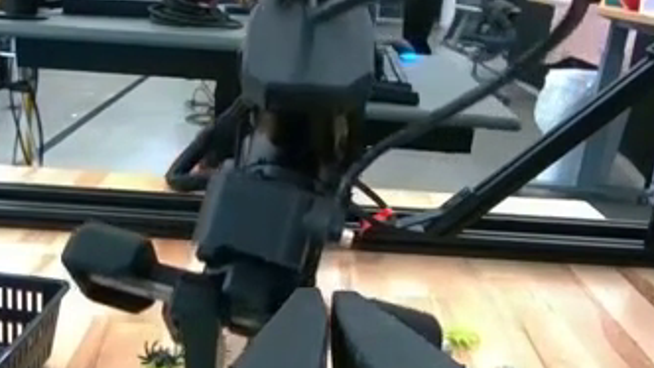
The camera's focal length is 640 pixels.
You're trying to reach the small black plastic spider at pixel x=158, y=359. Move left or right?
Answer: left
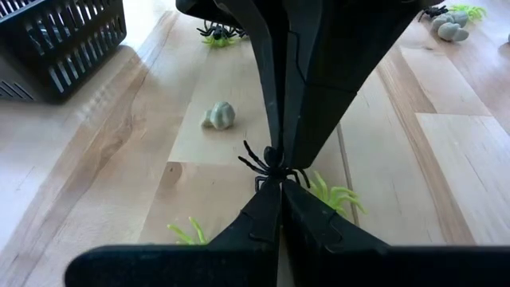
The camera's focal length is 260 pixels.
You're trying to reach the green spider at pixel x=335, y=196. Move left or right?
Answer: right
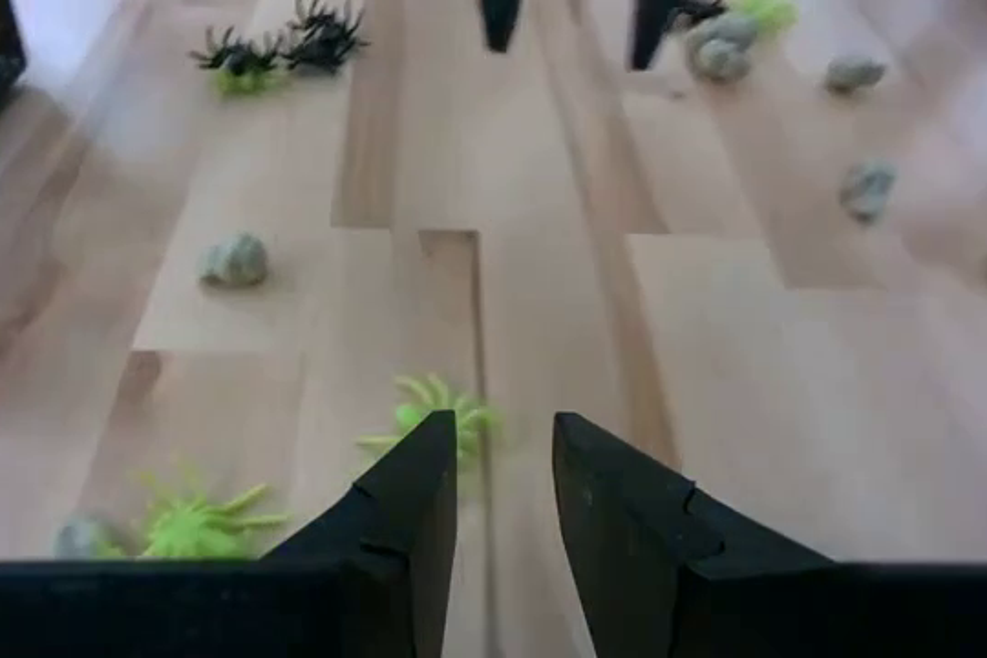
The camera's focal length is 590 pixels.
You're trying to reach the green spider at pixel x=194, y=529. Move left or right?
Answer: left
